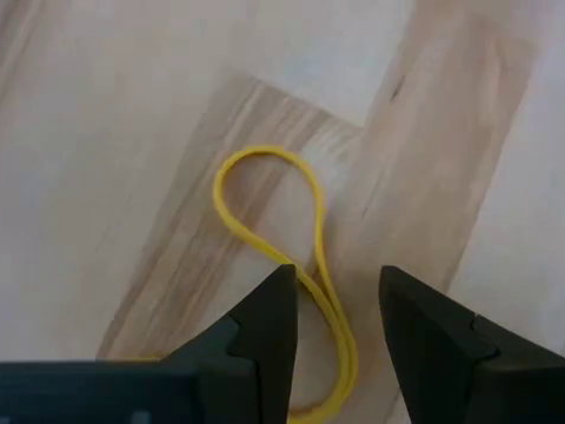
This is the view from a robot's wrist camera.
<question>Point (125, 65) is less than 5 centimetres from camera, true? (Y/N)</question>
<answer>N.</answer>
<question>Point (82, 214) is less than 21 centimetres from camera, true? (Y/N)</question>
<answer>Y.</answer>
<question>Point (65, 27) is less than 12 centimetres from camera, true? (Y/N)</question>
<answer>Y.</answer>
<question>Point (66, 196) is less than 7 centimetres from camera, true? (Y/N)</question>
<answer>N.</answer>
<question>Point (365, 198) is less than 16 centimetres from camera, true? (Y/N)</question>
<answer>Y.</answer>
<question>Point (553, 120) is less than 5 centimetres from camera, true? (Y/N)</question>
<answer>N.</answer>
